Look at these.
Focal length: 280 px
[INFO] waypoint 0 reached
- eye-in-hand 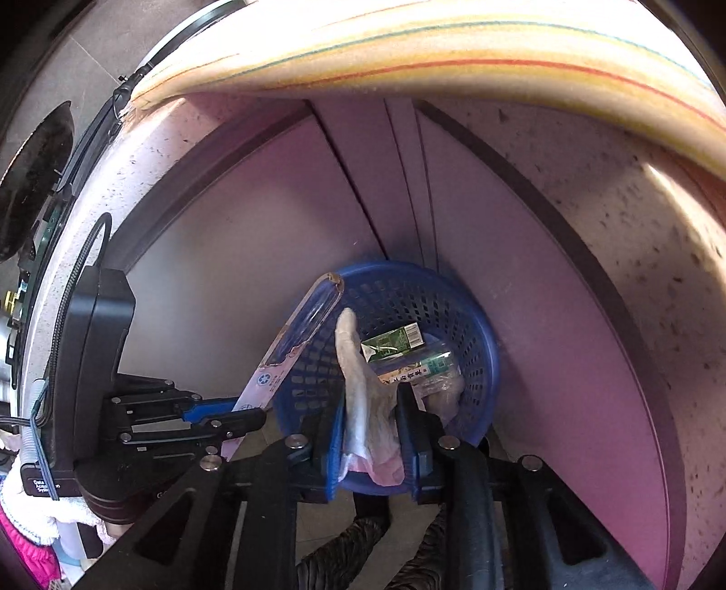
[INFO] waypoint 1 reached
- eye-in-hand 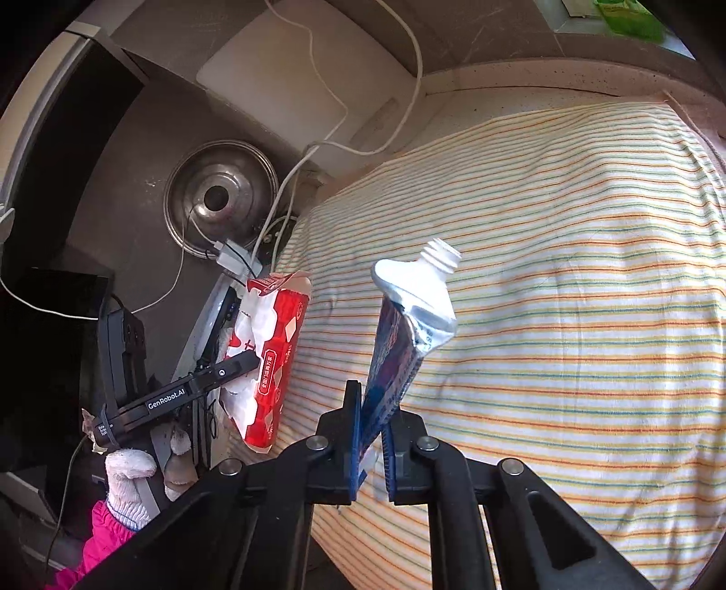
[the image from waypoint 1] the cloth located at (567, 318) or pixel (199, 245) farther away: Pixel (199, 245).
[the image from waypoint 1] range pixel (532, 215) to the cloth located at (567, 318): 8.8 cm.
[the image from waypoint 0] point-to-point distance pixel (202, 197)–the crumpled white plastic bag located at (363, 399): 17.7 cm.
